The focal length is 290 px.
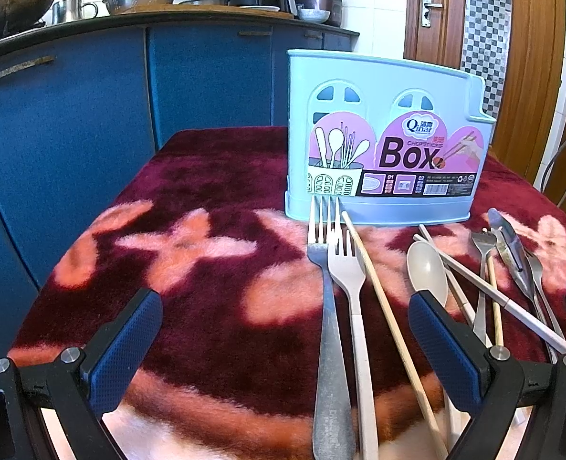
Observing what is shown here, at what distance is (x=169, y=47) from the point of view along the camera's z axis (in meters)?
0.519

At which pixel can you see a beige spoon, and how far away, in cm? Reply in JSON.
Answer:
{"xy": [428, 272], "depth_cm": 17.7}

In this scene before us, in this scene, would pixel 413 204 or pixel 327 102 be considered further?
pixel 413 204

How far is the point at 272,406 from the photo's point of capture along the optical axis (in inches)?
4.61

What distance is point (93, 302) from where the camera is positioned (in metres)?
0.153

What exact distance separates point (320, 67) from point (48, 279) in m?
0.251

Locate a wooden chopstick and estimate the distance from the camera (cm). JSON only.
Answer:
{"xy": [390, 319], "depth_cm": 15.2}

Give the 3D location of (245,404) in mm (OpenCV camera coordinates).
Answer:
(-17, 80, 117)

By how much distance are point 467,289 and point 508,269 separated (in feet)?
0.186

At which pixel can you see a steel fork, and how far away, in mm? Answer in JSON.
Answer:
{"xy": [328, 343], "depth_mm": 147}

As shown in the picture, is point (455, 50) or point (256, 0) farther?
point (455, 50)

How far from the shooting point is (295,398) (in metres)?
0.121

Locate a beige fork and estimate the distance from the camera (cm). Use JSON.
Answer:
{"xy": [356, 319], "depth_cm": 15.2}

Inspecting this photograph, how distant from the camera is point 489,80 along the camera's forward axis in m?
1.067

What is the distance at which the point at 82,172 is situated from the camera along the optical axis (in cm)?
46.8

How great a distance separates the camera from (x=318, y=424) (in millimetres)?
109

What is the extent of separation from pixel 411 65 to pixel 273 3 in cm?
113.5

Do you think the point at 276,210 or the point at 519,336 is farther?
the point at 276,210

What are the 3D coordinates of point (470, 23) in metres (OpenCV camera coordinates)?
(0.936, -1.008, 0.958)

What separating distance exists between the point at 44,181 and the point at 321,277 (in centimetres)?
51.7

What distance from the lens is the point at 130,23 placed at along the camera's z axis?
408 mm
